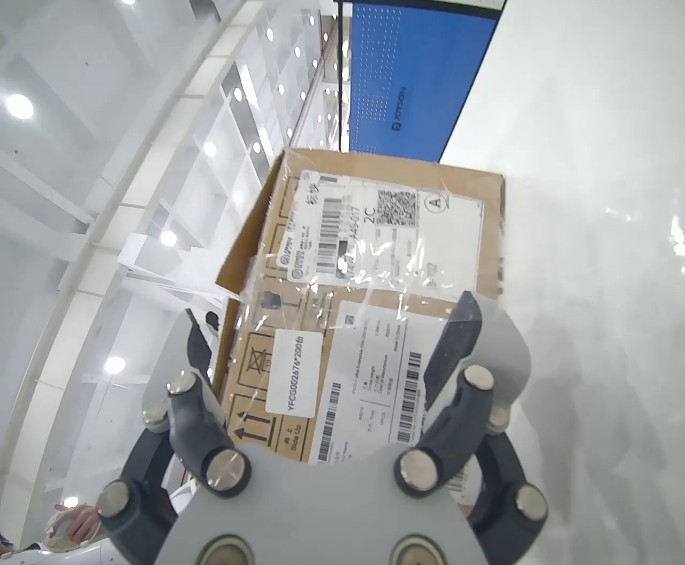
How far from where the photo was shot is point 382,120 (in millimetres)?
2192

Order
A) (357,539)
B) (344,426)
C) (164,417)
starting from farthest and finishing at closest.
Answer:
(344,426)
(164,417)
(357,539)

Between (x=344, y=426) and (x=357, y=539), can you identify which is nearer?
(x=357, y=539)

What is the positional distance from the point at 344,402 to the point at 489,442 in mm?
75

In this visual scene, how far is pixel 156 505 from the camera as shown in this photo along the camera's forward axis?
6.8 centimetres

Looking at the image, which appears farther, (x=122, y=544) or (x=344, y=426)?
(x=344, y=426)

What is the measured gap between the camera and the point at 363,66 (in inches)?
72.26

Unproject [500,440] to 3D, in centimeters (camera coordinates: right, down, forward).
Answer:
(5.1, 4.5, 7.6)

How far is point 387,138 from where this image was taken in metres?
2.343

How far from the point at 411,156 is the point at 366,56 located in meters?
0.964

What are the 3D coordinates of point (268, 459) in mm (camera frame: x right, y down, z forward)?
(-15, 42, 65)

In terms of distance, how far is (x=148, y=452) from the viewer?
7.5 cm

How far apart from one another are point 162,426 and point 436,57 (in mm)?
2468

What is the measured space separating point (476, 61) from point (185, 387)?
8.256ft

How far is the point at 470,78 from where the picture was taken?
176.0 cm

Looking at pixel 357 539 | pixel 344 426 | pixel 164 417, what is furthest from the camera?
pixel 344 426

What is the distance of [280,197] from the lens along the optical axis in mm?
176

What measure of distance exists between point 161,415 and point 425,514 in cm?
7.5

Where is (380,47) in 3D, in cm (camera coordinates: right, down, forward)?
(37.2, -171.3, 170.6)

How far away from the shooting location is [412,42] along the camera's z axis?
5.379 ft

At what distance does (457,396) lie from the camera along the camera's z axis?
7.1 cm
